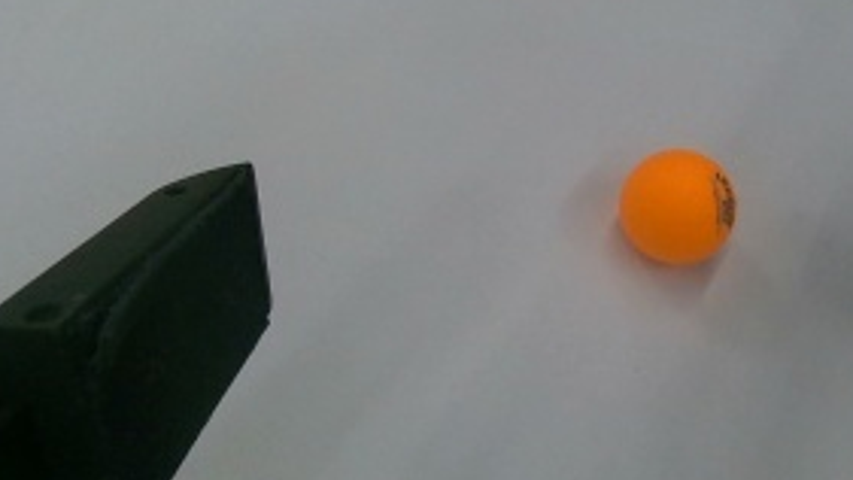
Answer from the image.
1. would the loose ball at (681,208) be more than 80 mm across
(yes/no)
No
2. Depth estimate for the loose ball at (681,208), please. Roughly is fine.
216 mm
